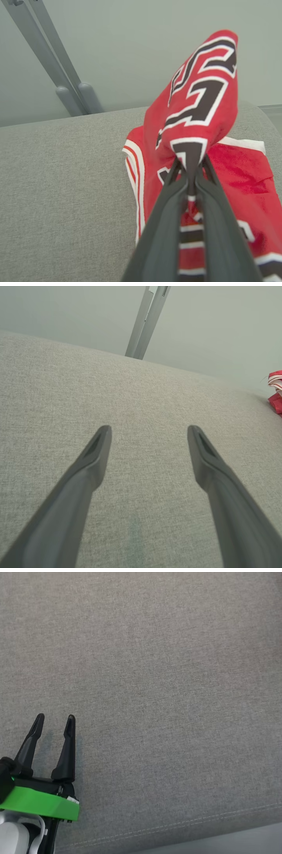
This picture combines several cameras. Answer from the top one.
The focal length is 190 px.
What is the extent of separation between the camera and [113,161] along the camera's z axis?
1.057 feet

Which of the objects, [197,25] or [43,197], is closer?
[43,197]

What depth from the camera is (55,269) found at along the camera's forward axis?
0.814 feet

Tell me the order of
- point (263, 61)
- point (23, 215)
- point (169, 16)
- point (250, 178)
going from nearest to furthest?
point (250, 178), point (23, 215), point (169, 16), point (263, 61)

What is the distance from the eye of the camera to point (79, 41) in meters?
0.537

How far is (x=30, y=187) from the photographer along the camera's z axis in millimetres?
315

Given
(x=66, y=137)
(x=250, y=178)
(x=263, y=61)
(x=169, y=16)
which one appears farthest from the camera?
(x=263, y=61)

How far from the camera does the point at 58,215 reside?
0.931 feet

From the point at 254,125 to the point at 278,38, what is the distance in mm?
377

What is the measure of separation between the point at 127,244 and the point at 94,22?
49.6cm

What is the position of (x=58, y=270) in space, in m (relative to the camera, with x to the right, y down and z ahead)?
(-0.095, 0.153, 0.247)

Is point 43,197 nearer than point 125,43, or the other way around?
point 43,197

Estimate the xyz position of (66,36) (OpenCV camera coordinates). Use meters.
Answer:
(-0.182, -0.263, 0.525)

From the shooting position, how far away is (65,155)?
1.124 ft

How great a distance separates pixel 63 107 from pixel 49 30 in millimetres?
255

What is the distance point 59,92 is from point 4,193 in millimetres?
409

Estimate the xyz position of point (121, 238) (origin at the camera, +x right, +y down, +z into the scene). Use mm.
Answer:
(-24, 124, 255)

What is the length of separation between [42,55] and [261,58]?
0.637 m

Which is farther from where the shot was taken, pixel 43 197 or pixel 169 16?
pixel 169 16

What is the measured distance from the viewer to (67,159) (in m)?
0.338

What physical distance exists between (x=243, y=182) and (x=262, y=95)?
60.4cm

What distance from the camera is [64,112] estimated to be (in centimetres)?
72.9

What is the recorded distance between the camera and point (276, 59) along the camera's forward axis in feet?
1.805
